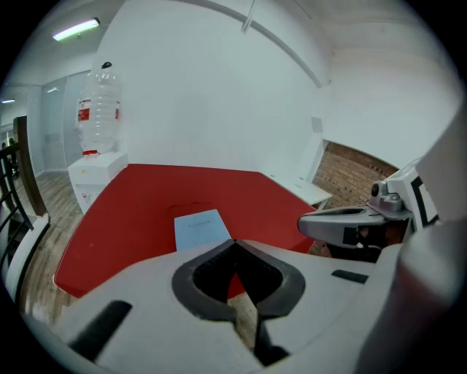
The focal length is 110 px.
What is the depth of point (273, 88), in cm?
78.3
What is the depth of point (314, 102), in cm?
104.0
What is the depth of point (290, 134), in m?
1.118
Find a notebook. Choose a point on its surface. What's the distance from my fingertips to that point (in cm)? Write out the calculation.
Where the fingertips would meet: pixel (241, 237), depth ≈ 11.0 cm
Notebook: pixel (202, 228), depth ≈ 32.8 cm
Forward = object depth - fingertip depth = 32.8 - 11.0 = 21.8 cm
Right of the fingertips ≈ -10.7 cm
Down from the fingertips ≈ 7.8 cm
Total distance = √(forward² + right² + down²) = √(21.8² + (-10.7)² + 7.8²) = 25.5 cm
